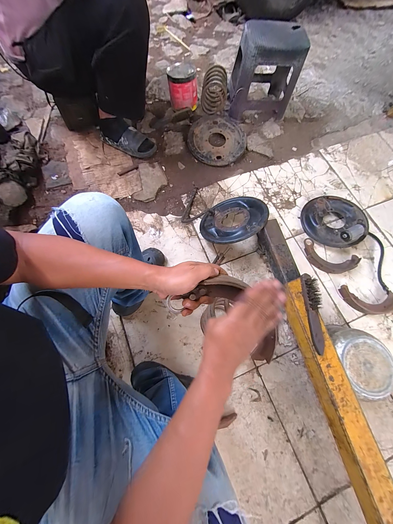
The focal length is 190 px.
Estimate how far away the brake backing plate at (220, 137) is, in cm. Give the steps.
Opposite edges: (187, 140), (246, 140)
Physical span across the view ≈ 32.1 cm
Span in pixels = 246 - 187 = 59 px
Distance = focal length · physical span / span in pixels = 190 · 32.1 / 59 = 103.4 cm
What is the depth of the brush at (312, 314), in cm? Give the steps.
Opposite edges: (305, 273), (322, 355)
Physical span across the view ≈ 25.2 cm
Span in pixels = √((322 - 305)² + (355 - 273)²) = 84 px
Distance = focal length · physical span / span in pixels = 190 · 25.2 / 84 = 57.0 cm
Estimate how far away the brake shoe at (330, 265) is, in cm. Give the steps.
Opposite edges: (303, 242), (359, 262)
Physical span across the view ≈ 25.7 cm
Span in pixels = √((359 - 303)² + (262 - 242)²) = 59 px
Distance = focal length · physical span / span in pixels = 190 · 25.7 / 59 = 82.8 cm
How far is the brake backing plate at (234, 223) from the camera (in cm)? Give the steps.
Opposite edges: (200, 232), (268, 208)
Physical span across the view ≈ 29.2 cm
Span in pixels = √((268 - 200)² + (232 - 208)²) = 72 px
Distance = focal length · physical span / span in pixels = 190 · 29.2 / 72 = 77.1 cm
